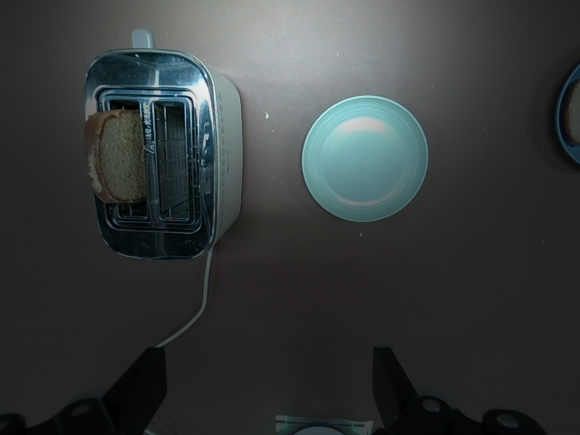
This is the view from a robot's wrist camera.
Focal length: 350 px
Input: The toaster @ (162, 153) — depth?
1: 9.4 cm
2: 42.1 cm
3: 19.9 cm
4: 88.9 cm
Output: 2: 42.1 cm
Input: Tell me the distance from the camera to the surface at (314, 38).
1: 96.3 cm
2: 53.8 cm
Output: 2: 53.8 cm
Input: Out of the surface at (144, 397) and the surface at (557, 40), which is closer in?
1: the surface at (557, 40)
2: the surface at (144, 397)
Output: 2: the surface at (144, 397)
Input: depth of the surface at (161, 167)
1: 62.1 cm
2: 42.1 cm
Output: 2: 42.1 cm
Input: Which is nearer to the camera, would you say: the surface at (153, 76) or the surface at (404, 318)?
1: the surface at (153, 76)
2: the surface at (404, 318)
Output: 1: the surface at (153, 76)
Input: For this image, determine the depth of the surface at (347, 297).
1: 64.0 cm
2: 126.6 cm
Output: 1: 64.0 cm
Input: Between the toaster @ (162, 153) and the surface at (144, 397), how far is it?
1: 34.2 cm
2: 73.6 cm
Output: 1: 34.2 cm
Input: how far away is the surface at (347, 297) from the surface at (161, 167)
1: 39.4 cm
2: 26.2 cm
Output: 1: 39.4 cm
